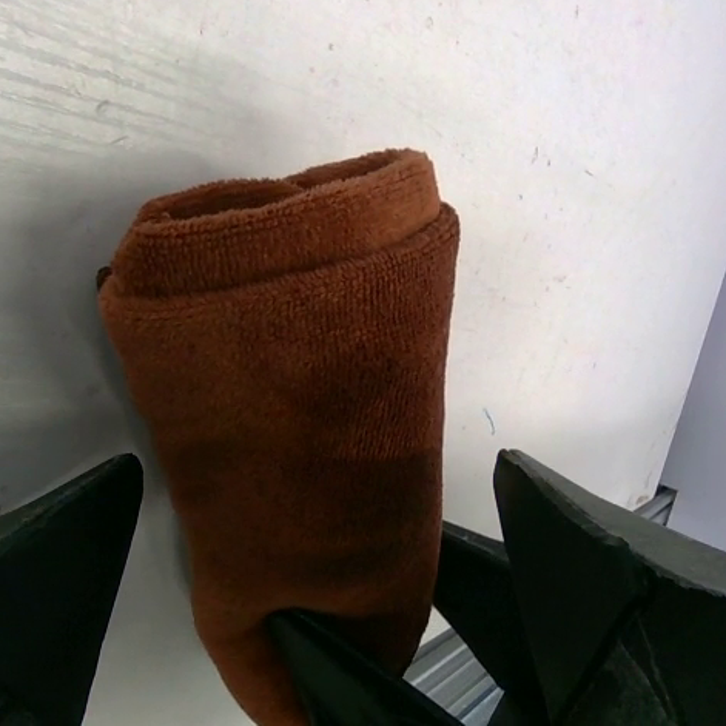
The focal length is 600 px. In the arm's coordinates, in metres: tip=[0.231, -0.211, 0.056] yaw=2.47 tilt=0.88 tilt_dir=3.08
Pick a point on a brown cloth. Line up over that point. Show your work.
Brown cloth: pixel (278, 309)
Going straight down, the gripper lands at: (319, 460)
Offset right in the picture: about -0.016 m
Offset up in the picture: about 0.043 m
Picture right, in the arm's axes = (cos(yaw), sin(yaw)) = (cos(2.47), sin(2.47)) = (-0.783, 0.622)
Picture up, in the arm's axes = (-sin(yaw), cos(yaw)) = (-0.622, -0.783)
Move = offset right * picture right + offset up * picture up = -0.016 * (-0.783, 0.622) + 0.043 * (-0.622, -0.783) = (-0.014, -0.044) m
New position = tip + move = (0.231, -0.211) + (-0.014, -0.044) = (0.217, -0.255) m
Distance to move = sqrt((-0.014)^2 + (-0.044)^2) = 0.046 m
Lined up already (within 0.02 m)? 0.046 >= 0.02, so no
